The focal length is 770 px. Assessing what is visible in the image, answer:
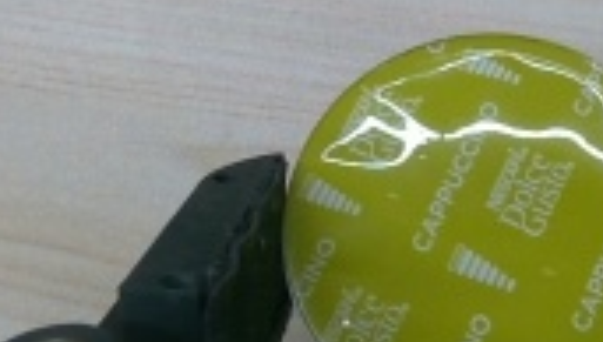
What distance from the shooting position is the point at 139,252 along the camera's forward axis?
0.140 meters

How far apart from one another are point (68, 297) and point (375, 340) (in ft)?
0.244

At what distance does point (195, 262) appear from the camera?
72 millimetres

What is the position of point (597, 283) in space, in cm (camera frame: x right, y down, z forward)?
(3.1, 1.2, 7.8)

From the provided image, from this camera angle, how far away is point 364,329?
0.083 m

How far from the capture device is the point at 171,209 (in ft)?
0.465

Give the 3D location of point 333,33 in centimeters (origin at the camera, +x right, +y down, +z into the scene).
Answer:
(0.7, -2.6, 14.7)

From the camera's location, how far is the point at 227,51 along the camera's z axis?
0.492 feet

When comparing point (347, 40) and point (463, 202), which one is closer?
point (463, 202)

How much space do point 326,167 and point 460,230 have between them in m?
0.017

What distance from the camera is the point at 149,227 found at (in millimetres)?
141

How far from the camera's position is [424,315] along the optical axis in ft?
0.266

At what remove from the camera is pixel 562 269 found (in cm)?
7.8

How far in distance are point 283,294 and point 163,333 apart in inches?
0.91

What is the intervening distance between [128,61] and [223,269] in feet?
0.295

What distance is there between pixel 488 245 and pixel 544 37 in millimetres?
72

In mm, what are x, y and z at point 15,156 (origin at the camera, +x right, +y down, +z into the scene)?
(-52, -3, 151)

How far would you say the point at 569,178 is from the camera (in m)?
0.080

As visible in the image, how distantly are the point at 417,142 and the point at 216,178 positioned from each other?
2.4cm
